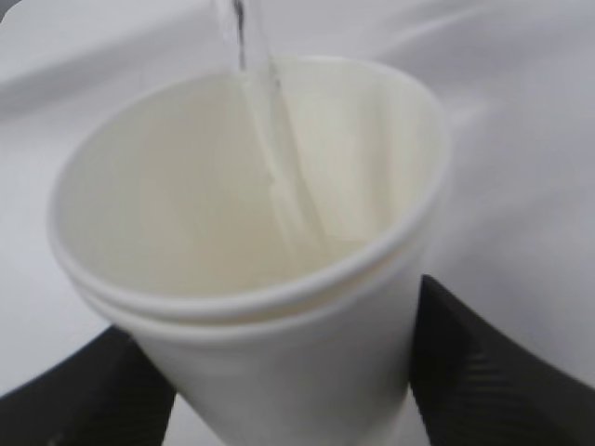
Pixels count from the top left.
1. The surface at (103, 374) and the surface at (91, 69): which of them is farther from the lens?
The surface at (91, 69)
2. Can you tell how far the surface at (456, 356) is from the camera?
3.4 inches
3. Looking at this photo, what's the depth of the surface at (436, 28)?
11.8 inches
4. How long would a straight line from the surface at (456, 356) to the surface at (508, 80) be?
8.1 inches
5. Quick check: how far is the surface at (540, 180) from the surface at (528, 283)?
2.1 inches
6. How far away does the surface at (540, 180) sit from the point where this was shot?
7.9 inches
